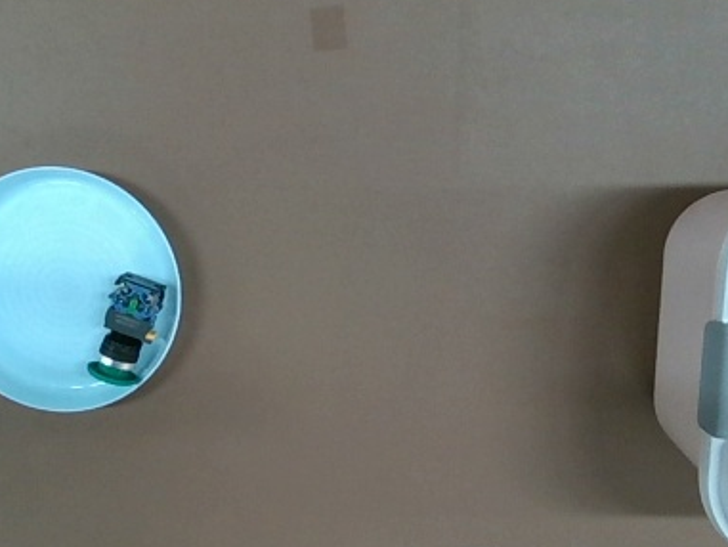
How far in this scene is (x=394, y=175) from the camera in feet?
1.792

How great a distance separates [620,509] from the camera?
59.4cm

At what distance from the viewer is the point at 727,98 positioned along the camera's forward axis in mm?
549

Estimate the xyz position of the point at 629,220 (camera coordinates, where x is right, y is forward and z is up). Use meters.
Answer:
(0.192, 0.559, 0.038)

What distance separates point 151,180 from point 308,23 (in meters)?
0.160

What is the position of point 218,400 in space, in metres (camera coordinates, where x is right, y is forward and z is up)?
(-0.113, 0.565, -0.099)

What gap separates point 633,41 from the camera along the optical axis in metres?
0.540

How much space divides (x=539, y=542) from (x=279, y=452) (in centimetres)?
21.8

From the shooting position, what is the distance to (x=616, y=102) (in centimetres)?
54.6

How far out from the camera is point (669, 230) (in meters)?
0.562

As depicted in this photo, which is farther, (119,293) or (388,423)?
(388,423)

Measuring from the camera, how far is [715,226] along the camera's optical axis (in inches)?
17.82

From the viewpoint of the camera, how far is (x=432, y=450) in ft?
1.902

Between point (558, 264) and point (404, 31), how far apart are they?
20.3 cm

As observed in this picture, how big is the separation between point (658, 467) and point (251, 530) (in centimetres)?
32.1

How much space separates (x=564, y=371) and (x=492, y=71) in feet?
0.751

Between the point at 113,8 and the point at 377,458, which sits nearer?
the point at 113,8

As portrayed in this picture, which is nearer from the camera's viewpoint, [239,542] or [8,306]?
[8,306]

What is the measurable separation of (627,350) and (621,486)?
109 millimetres

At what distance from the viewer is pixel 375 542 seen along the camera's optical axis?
23.18 inches

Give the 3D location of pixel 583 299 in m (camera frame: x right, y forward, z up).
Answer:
(0.162, 0.567, -0.019)
